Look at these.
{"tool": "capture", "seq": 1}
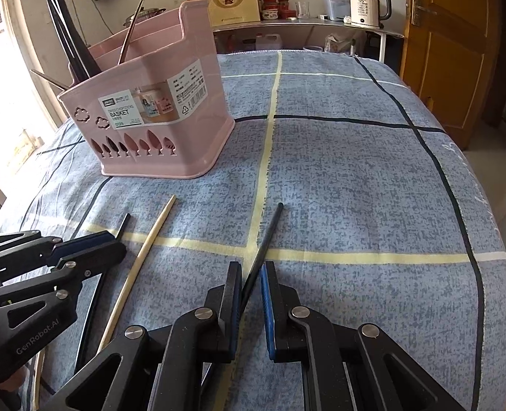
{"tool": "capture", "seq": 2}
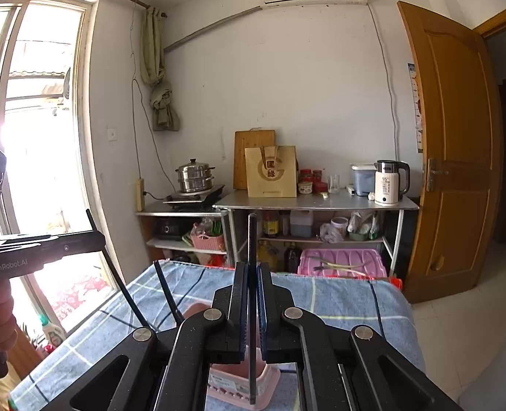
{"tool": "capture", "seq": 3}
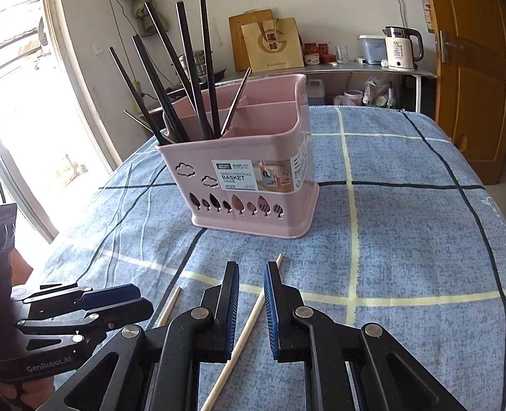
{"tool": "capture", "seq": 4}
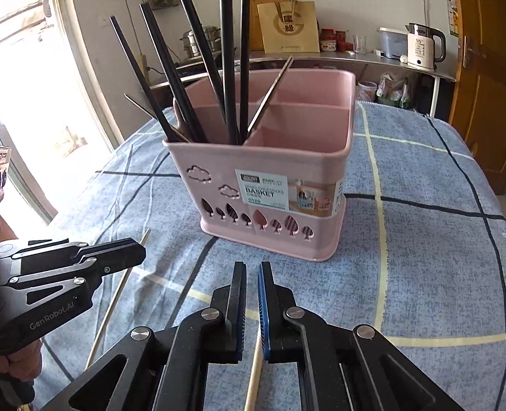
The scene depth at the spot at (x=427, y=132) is 31.7 cm.
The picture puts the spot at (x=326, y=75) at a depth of 16.3 cm.
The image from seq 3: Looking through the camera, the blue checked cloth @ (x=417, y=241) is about 17.4 cm away.
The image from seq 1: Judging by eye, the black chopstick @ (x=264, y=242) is 13.8 cm from the camera.
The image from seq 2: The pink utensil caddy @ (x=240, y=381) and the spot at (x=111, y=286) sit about 162.0 cm from each other.
